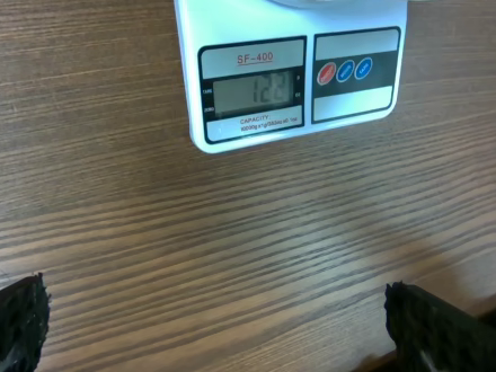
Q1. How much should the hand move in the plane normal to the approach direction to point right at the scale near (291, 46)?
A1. 39 millimetres right / 42 millimetres up.

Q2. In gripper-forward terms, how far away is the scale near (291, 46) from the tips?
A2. Approximately 152 millimetres.

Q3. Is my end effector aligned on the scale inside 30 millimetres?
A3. nope

